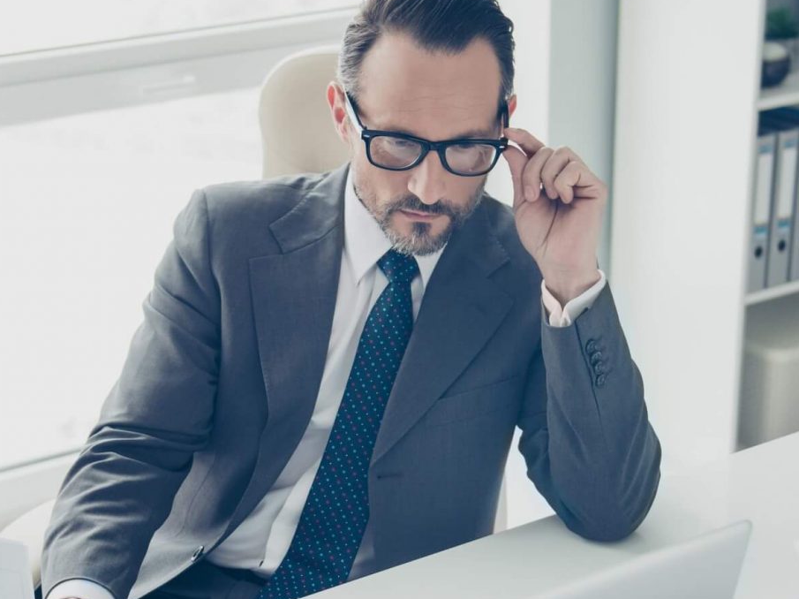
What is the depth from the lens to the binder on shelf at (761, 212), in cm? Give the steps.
Opposite edges: (766, 132), (756, 291)
Physical size across the line of sight ≈ 32.7 cm
Size in pixels = √((766 - 756)² + (291 - 132)²) = 159 px
Focal length ≈ 1420 px
Distance from the camera = focal length · physical size / size in pixels = 1420 · 32.7 / 159 = 292.0 cm
